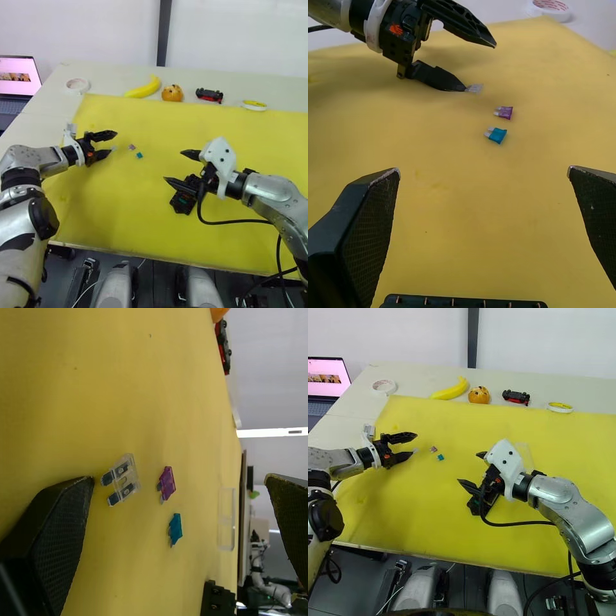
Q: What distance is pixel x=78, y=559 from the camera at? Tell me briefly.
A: Estimated at 80 mm.
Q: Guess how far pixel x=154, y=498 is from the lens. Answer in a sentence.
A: The camera is 149 mm from pixel x=154, y=498.
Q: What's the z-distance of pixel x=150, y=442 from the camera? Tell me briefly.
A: 148 mm from the camera.
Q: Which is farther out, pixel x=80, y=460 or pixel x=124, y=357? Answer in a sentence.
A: Pixel x=124, y=357 is deeper.
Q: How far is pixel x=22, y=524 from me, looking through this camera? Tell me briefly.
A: Close to 62 mm.
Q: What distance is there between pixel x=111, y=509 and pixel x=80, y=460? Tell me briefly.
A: ~26 mm
